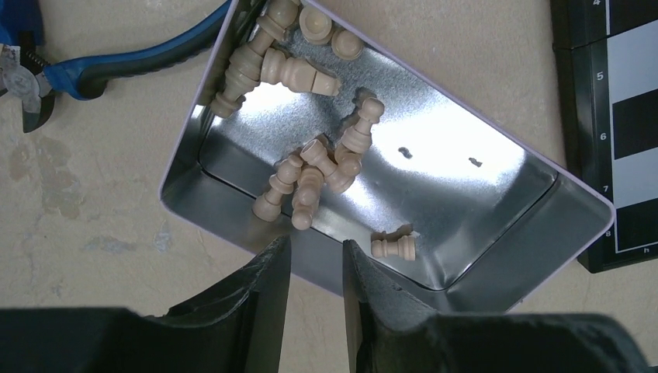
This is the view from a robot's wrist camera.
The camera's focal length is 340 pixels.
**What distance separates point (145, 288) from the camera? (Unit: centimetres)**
Approximately 25.4 cm.

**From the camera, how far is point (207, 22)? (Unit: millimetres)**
Approximately 152 mm.

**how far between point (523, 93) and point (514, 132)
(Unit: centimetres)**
Approximately 2.1 cm.

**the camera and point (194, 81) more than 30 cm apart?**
No.

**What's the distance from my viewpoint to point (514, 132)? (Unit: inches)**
Approximately 7.4 in.

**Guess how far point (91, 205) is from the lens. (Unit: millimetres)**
Approximately 222 mm.

